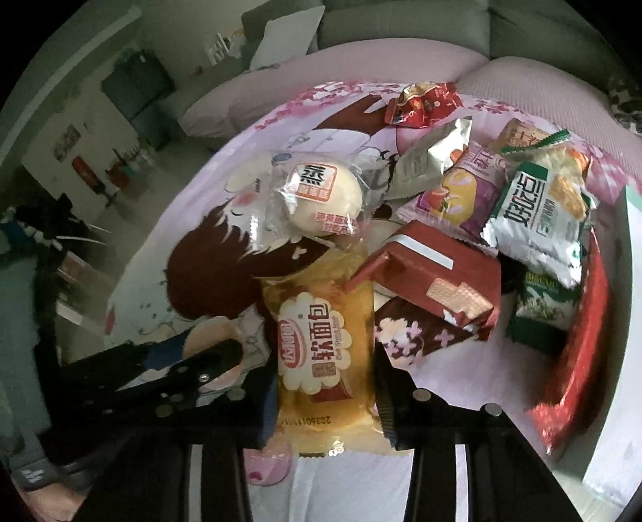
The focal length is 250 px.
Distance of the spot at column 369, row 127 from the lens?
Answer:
Approximately 219 millimetres
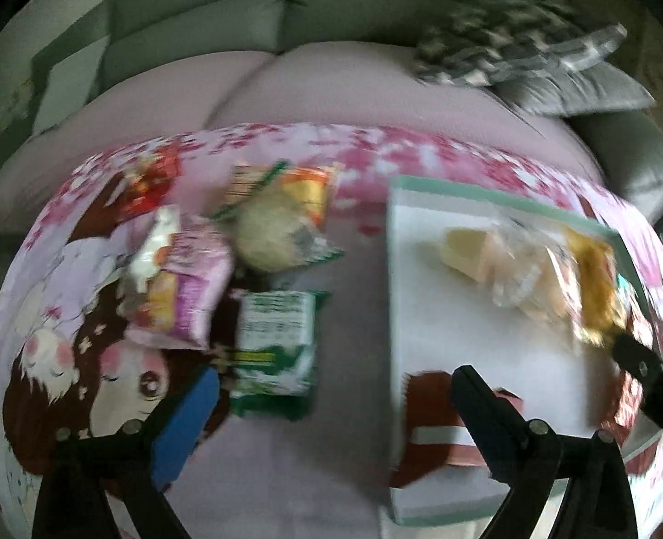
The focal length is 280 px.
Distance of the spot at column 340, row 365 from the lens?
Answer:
Approximately 164 millimetres
